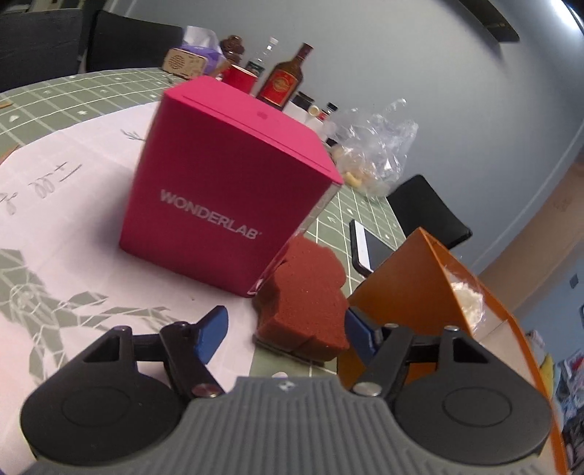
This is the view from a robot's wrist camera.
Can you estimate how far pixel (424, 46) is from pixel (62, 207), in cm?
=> 111.1 cm.
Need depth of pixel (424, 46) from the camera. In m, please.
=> 0.707 m.
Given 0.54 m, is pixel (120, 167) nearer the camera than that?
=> Yes.
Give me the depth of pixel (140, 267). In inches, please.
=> 6.9 in.
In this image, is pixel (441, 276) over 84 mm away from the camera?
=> Yes.
